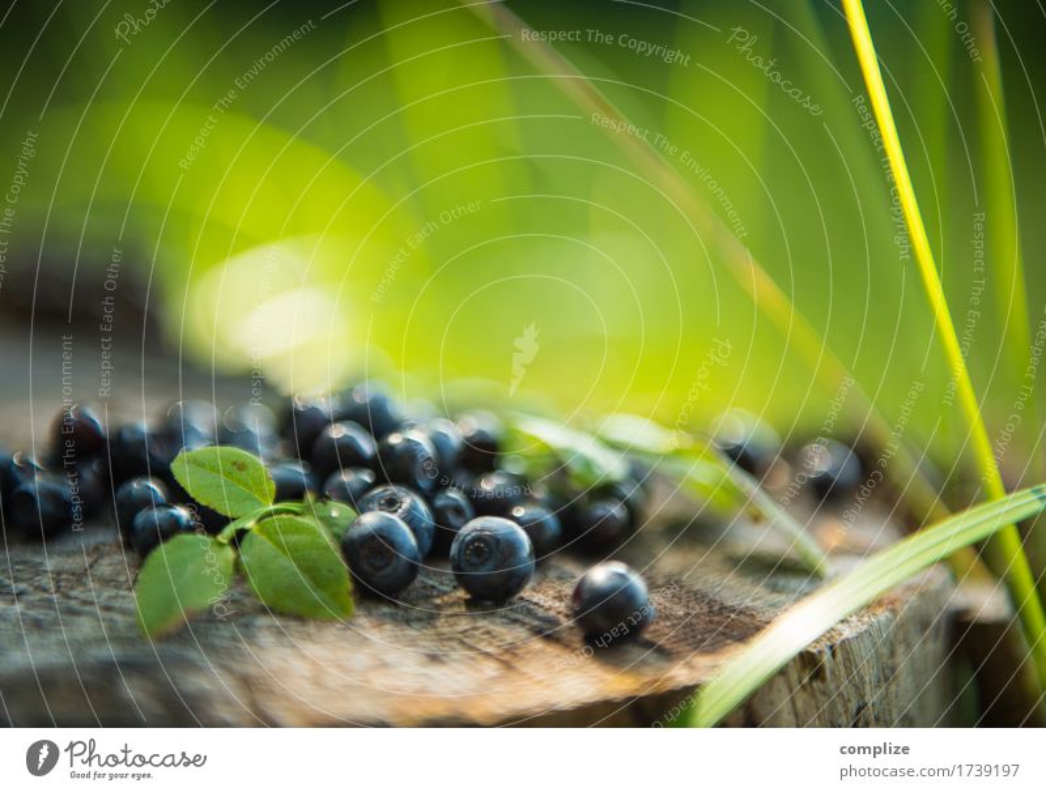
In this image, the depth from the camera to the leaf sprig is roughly 0.165 m.
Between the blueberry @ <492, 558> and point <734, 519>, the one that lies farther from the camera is point <734, 519>.
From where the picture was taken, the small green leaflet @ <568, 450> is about 0.187 m away.
